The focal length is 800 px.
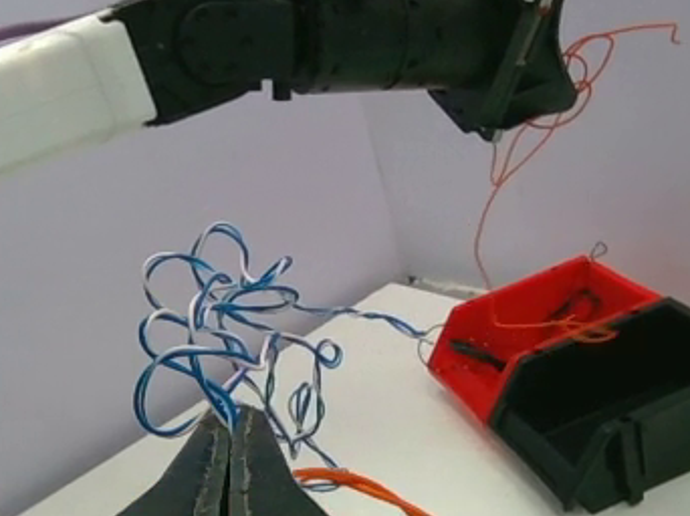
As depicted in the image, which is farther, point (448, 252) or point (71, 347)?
point (448, 252)

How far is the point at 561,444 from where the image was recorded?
2.159 feet

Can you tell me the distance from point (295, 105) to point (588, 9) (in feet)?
1.132

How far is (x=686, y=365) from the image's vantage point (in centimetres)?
66.9

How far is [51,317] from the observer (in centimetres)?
78.5

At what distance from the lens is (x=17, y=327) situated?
0.764m

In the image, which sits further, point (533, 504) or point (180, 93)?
point (533, 504)

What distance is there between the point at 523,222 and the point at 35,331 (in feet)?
1.721

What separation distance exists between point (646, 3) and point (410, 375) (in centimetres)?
39.3

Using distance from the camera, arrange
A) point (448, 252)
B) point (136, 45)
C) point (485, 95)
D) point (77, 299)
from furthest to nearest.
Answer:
point (448, 252)
point (77, 299)
point (485, 95)
point (136, 45)

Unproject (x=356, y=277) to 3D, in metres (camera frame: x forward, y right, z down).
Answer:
(1.031, 0.012, 0.026)

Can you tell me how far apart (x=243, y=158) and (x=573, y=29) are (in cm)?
36.4

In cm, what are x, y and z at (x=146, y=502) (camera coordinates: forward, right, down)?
(9.5, -2.5, 3.1)

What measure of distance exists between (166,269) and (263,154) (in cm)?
17.4

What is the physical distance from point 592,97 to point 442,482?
1.209 ft

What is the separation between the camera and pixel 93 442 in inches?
32.73

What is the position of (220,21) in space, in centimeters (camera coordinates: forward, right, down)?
(37.1, -5.7, -10.8)

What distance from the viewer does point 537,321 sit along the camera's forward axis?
0.777 meters

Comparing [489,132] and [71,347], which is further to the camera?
[71,347]

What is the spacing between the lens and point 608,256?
0.818 m

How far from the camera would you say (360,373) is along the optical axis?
85.3 centimetres

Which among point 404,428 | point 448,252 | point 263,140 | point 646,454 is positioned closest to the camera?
point 646,454

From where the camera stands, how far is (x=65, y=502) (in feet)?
2.514
